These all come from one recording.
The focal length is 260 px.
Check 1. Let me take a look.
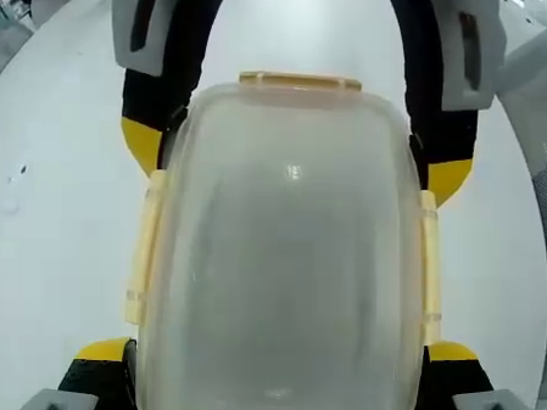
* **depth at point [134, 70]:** 7.7 cm
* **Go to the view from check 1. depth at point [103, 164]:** 18.5 cm
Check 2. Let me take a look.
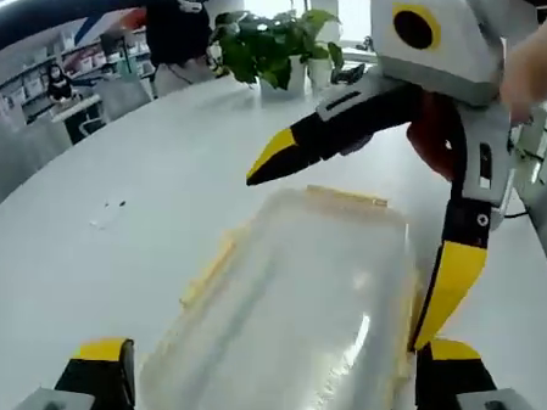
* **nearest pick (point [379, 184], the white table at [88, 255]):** The white table at [88, 255]
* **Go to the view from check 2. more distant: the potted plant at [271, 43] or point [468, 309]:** The potted plant at [271, 43]
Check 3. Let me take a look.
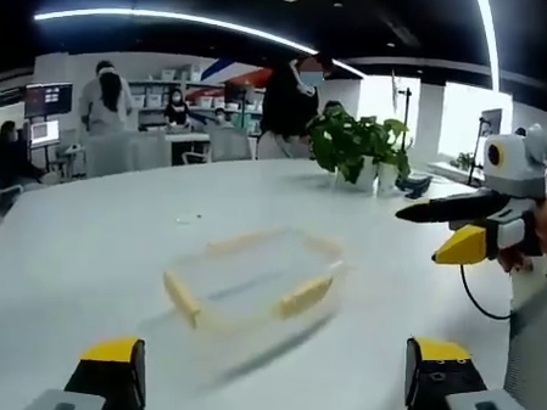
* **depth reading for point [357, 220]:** 57.8 cm
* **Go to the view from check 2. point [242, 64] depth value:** 67.1 cm
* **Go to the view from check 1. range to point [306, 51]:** 22.9 cm
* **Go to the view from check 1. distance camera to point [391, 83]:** 21.2 cm
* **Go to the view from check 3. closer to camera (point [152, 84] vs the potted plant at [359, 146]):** The potted plant at [359, 146]
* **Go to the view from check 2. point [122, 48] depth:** 316.4 cm
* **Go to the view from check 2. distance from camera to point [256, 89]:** 85.2 cm
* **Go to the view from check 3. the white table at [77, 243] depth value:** 36.0 cm
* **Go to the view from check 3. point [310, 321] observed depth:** 25.8 cm
